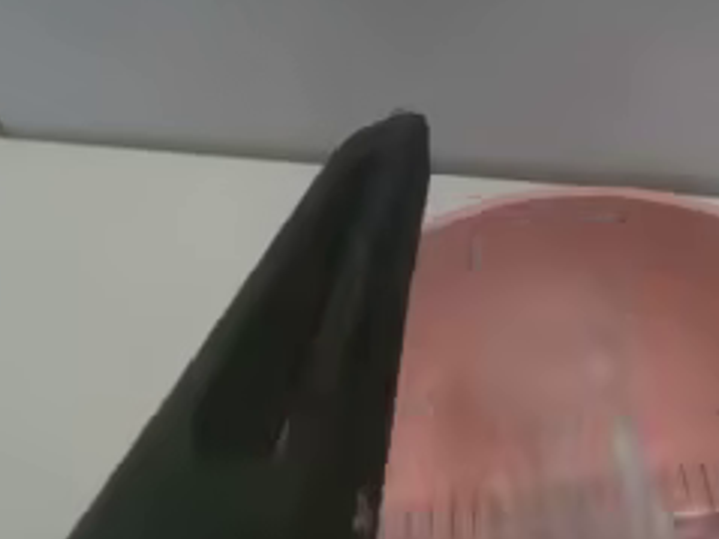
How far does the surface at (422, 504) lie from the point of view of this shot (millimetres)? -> ~236 mm
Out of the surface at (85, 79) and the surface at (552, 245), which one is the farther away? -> the surface at (85, 79)
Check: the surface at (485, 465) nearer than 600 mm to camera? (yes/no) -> yes
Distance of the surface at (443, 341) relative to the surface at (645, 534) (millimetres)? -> ~66 mm
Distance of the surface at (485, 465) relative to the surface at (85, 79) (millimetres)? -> ~188 mm
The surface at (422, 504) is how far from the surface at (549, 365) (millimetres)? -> ~45 mm
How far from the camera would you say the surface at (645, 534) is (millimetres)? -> ~226 mm
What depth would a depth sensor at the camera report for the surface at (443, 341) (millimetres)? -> ~238 mm
